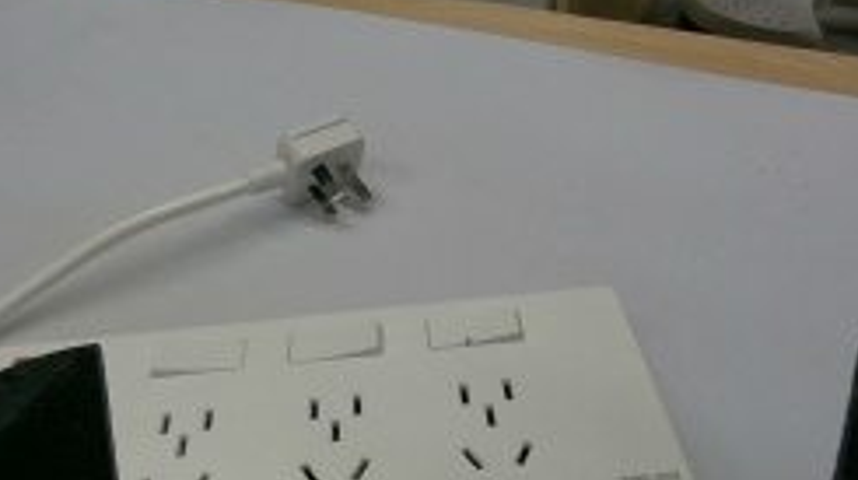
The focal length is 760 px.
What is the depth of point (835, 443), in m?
0.226
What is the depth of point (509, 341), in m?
0.235
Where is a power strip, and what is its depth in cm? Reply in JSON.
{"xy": [400, 446], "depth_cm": 20.9}
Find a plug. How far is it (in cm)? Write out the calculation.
Position in the image: (323, 148)
Endpoints: (304, 126), (334, 215)
Apparent size = √((334 - 304)² + (215 - 126)²) = 94 px
Actual size ≈ 4.0 cm
Depth = focal length · actual size / apparent size = 760 · 4.0 / 94 = 32.3 cm
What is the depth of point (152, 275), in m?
0.316
